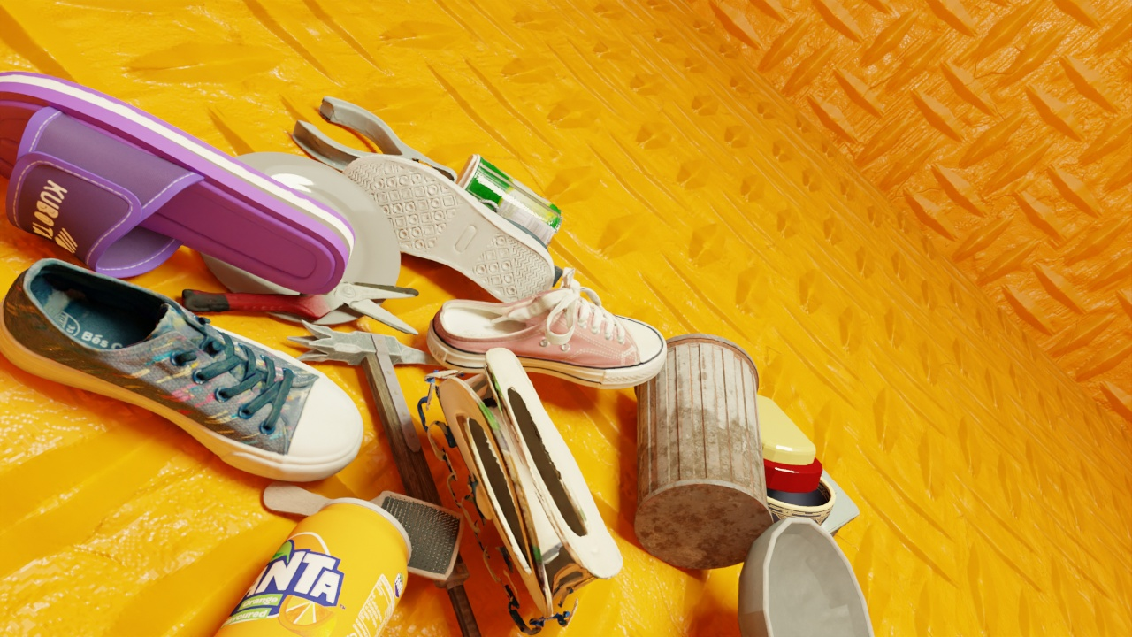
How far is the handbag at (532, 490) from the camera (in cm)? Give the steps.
Opposite edges: (438, 372), (566, 625)
Physical size across the line of sight ≈ 19.8 cm
Apparent size = sqrt((566 - 438)^2 + (625 - 372)^2) = 284 px
Focal length ≈ 810 px
Distance = focal length * physical size / apparent size = 810 * 19.8 / 284 = 56.5 cm
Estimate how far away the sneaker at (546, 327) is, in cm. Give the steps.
Opposite edges: (430, 321), (666, 350)
Physical size across the line of sight ≈ 21.8 cm
Apparent size = sqrt((666 - 430)^2 + (350 - 321)^2) = 238 px
Distance = focal length * physical size / apparent size = 810 * 21.8 / 238 = 74.2 cm
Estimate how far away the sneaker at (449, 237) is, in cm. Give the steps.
Opposite edges: (350, 163), (537, 294)
Physical size across the line of sight ≈ 22.7 cm
Apparent size = sqrt((537 - 350)^2 + (294 - 163)^2) = 228 px
Distance = focal length * physical size / apparent size = 810 * 22.7 / 228 = 80.6 cm
